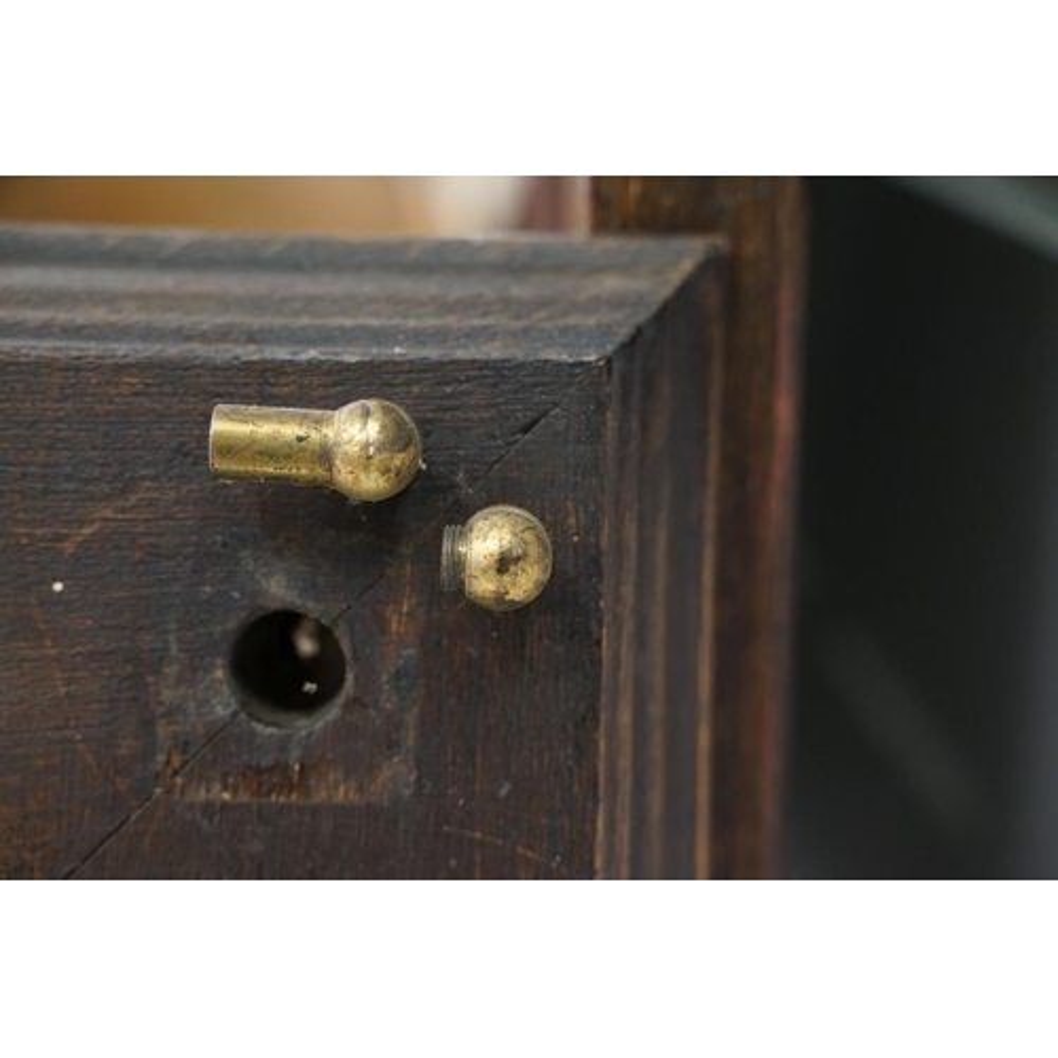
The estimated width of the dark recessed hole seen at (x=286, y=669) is 0.014m.
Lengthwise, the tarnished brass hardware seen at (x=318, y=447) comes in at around 0.024m.
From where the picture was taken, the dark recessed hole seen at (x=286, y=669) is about 0.252m away.
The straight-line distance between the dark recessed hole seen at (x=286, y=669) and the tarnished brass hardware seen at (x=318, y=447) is 0.036m.
